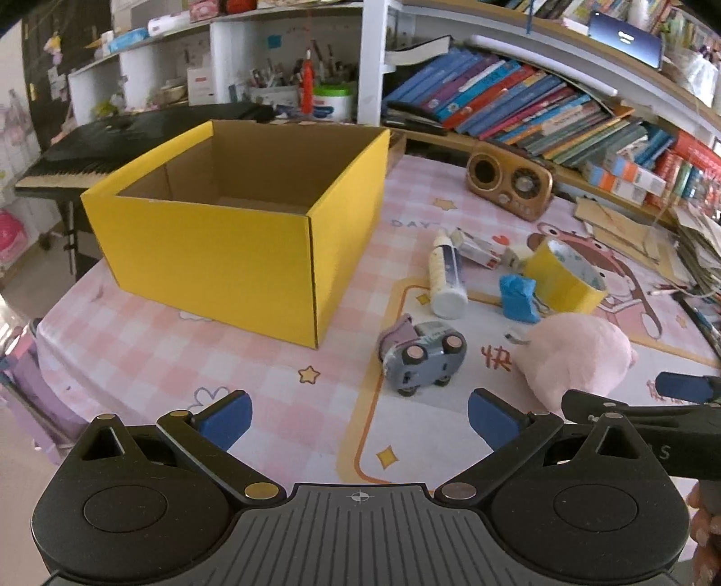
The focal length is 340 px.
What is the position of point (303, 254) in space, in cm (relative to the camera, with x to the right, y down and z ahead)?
(-3.4, -3.3, 19.1)

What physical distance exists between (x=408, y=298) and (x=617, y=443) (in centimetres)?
24.1

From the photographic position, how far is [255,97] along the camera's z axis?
27.70 inches

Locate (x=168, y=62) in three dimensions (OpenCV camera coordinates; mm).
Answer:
(-647, -832, 754)

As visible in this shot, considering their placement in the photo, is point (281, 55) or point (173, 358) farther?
point (281, 55)

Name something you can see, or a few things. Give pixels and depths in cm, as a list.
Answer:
- pink checked tablecloth (408, 223): 39.4 cm

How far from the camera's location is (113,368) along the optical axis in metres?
0.225

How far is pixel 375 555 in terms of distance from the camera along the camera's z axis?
0.144 ft

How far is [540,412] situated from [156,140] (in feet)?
2.563

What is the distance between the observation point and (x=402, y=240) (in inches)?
14.50

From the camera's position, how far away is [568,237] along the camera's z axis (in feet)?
1.368

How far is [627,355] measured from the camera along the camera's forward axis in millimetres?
192

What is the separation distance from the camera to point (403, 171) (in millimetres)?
514

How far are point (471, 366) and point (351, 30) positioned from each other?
2.791 ft

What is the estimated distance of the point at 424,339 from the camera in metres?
0.219

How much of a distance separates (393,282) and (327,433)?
0.522 feet

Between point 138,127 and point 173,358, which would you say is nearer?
point 173,358

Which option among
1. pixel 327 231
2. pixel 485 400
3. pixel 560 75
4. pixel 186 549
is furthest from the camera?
pixel 560 75
